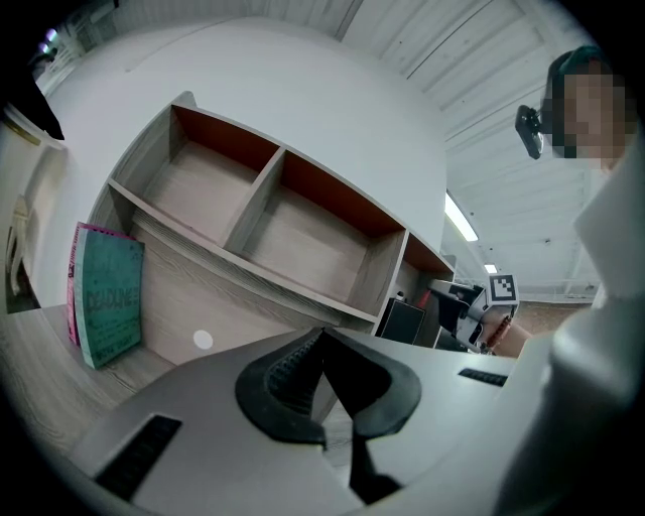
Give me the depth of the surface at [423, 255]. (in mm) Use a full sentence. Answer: The surface at [423, 255] has a depth from the camera of 392 mm.
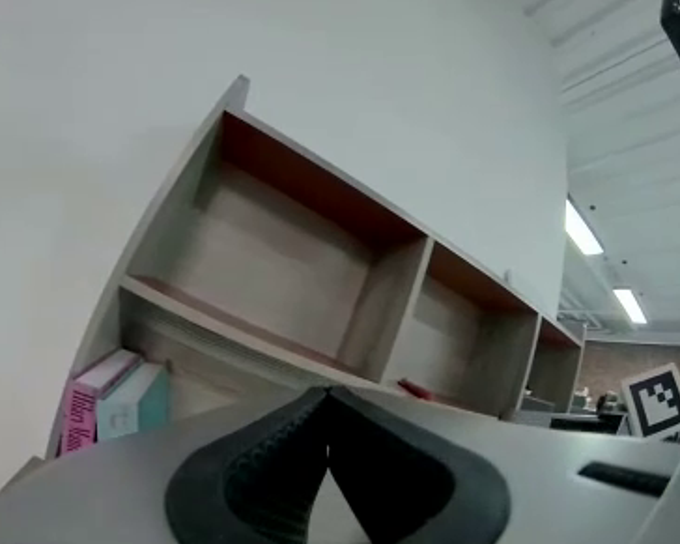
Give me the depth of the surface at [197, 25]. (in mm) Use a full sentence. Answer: The surface at [197, 25] has a depth from the camera of 364 mm.
